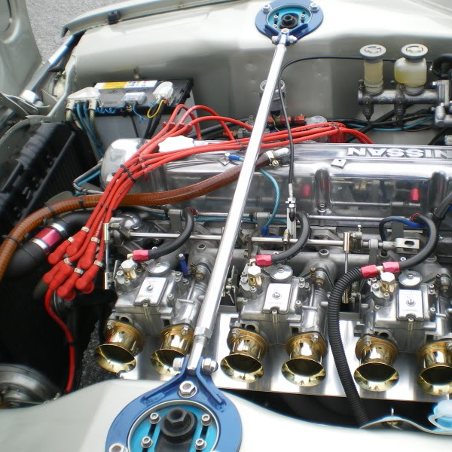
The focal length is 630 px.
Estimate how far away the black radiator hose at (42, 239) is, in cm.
117.1
